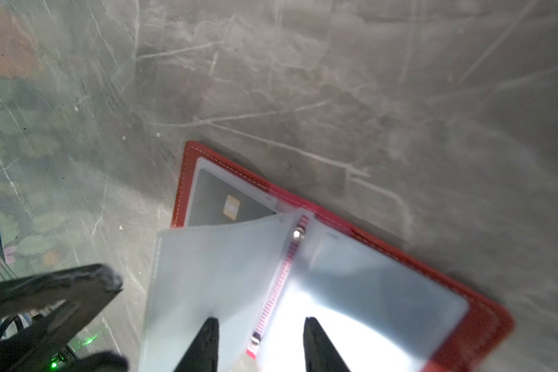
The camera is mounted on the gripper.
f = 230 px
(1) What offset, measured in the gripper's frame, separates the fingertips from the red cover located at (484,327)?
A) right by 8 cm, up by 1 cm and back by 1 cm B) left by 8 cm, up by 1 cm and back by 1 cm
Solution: A
